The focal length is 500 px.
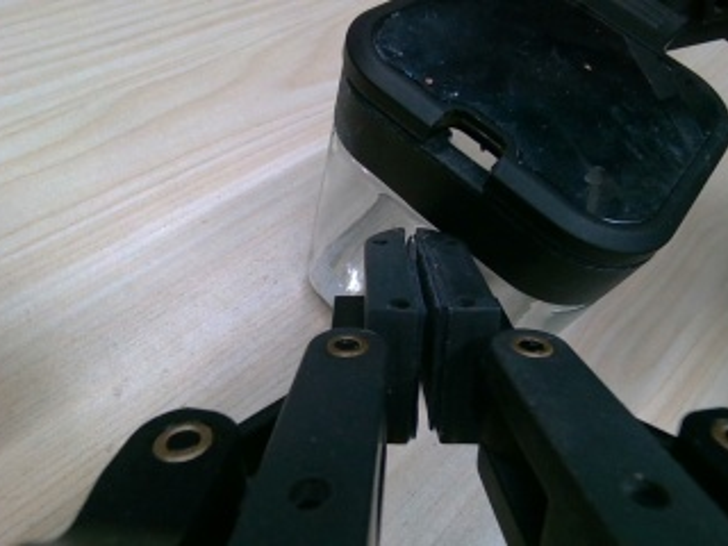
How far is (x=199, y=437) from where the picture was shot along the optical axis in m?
0.063

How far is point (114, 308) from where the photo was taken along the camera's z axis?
14.9cm

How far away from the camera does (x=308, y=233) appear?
0.582 feet

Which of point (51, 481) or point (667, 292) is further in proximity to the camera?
point (667, 292)

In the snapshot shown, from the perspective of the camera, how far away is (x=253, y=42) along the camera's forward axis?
22.8 cm

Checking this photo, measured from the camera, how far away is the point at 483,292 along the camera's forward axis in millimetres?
79

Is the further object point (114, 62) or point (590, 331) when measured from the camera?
point (114, 62)

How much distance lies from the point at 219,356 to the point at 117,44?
0.148m

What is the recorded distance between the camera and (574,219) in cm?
8.3

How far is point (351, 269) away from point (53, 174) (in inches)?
4.46

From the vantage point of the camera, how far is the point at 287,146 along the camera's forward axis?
198mm

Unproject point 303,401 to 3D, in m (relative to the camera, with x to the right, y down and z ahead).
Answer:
(-0.008, 0.016, 0.063)

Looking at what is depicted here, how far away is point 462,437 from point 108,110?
179 millimetres

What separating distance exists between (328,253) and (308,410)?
73 mm

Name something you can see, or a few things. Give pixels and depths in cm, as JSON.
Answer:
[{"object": "lid", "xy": [533, 126], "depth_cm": 9.2}]

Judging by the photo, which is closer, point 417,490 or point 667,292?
point 417,490

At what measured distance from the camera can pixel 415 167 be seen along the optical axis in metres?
0.096

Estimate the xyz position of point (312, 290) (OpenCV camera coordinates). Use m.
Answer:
(-0.017, 0.006, 0.166)
